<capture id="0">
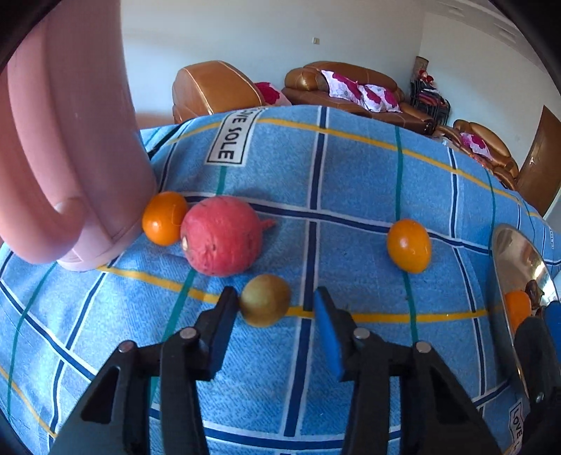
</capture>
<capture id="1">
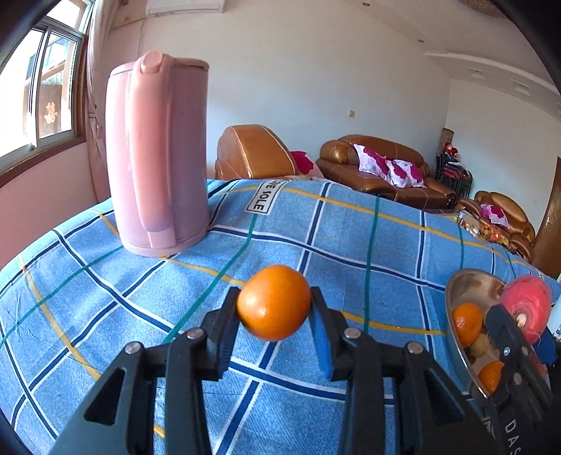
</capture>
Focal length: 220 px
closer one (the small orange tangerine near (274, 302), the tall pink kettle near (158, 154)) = the small orange tangerine
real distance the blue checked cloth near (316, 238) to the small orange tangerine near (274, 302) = 18.8cm
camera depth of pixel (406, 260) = 24.6cm
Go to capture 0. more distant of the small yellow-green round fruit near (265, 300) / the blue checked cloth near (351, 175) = the blue checked cloth
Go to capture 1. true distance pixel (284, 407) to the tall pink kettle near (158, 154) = 20.0cm
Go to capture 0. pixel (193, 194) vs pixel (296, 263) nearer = pixel (296, 263)
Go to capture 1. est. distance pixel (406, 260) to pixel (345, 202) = 11.6cm
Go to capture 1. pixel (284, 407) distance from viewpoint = 11.5cm
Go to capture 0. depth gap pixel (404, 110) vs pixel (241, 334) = 213.3cm
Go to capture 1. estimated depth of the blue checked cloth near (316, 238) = 27.0cm
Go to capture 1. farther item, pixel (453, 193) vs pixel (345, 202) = pixel (453, 193)
